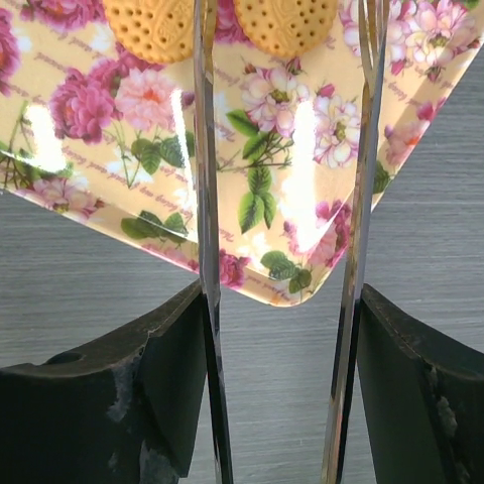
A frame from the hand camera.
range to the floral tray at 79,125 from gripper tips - 0.139 m
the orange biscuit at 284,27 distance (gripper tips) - 0.124 m
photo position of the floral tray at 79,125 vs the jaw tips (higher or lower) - higher
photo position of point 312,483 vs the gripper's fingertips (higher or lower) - lower
